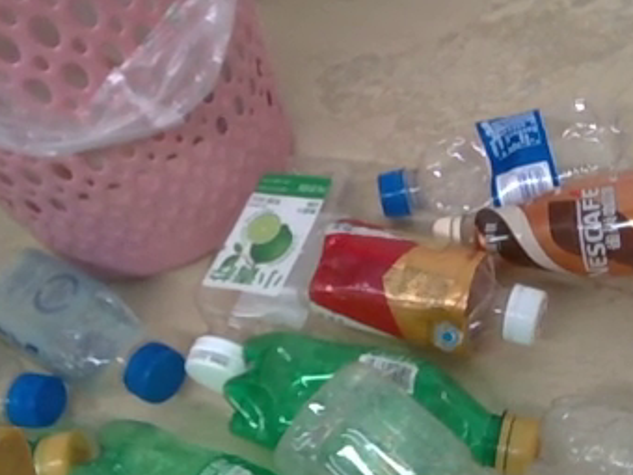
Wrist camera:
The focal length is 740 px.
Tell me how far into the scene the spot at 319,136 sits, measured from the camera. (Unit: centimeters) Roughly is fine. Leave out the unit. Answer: 57
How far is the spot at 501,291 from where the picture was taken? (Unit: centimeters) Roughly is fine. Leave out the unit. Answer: 38
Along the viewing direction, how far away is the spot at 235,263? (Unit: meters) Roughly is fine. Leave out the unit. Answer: 0.45
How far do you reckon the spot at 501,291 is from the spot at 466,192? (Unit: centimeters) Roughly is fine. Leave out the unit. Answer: 9
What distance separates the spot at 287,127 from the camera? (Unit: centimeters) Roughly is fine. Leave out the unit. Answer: 55
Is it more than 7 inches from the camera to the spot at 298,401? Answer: yes
